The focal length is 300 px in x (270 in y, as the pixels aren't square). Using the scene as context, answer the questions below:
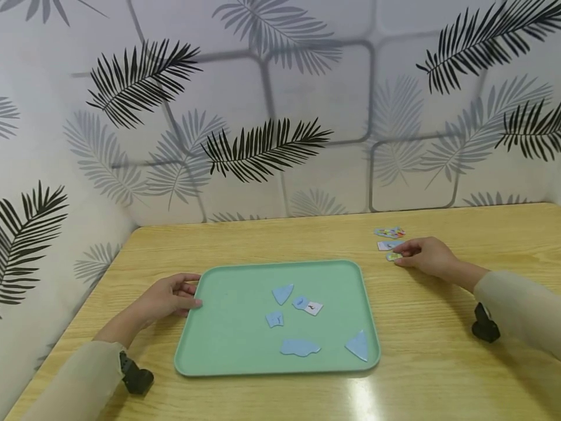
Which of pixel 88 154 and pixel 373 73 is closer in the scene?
pixel 373 73

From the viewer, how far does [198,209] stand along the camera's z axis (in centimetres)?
73.7

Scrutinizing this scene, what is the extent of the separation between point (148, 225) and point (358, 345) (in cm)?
58.2

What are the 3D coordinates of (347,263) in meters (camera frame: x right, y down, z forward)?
(0.129, 0.113, 0.578)

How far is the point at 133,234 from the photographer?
2.494ft

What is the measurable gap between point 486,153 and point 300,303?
512mm

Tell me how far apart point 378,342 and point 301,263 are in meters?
0.208

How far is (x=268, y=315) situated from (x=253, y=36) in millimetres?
517

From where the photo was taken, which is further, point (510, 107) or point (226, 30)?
point (510, 107)

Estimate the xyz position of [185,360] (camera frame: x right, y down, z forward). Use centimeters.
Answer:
(-14.2, 25.1, 45.9)

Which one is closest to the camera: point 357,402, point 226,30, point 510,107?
point 357,402

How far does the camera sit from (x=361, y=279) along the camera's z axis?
53.9cm

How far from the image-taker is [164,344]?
0.496 m

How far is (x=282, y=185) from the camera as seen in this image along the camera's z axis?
0.687 m

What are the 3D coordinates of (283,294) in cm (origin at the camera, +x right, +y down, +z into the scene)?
(0.6, 16.7, 53.7)

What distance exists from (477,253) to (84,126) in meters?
0.806

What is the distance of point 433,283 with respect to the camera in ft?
1.707

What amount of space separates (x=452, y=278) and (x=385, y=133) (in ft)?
1.058

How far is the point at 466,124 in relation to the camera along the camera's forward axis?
58.0 centimetres

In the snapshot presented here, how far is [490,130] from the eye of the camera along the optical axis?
0.588m

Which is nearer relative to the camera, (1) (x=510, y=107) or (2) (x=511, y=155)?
(1) (x=510, y=107)

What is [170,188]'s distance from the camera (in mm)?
696

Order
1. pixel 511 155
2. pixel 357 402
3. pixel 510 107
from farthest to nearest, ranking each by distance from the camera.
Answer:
pixel 511 155 → pixel 510 107 → pixel 357 402
